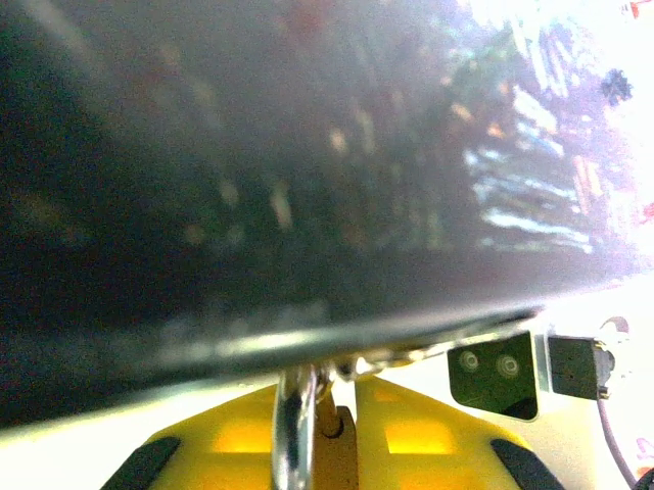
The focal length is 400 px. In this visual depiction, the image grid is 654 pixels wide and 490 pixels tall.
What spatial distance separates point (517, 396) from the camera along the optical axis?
0.162 m

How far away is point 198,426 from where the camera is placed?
67mm

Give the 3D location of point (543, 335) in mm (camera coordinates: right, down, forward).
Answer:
(86, 36, 159)

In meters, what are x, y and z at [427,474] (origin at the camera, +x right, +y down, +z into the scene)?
(0.015, 0.034, 0.059)

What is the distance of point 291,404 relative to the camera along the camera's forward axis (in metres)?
0.075

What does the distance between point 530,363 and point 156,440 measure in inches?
5.72

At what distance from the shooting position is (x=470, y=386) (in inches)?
7.05

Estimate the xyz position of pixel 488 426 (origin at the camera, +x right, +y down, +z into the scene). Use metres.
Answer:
(0.028, 0.031, 0.068)

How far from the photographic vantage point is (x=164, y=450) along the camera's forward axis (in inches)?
2.37

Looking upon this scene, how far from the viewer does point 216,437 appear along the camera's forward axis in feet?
0.213

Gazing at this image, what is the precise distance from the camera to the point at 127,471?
56 millimetres

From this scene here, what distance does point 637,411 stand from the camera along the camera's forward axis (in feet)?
1.570

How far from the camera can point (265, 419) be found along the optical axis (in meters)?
0.071
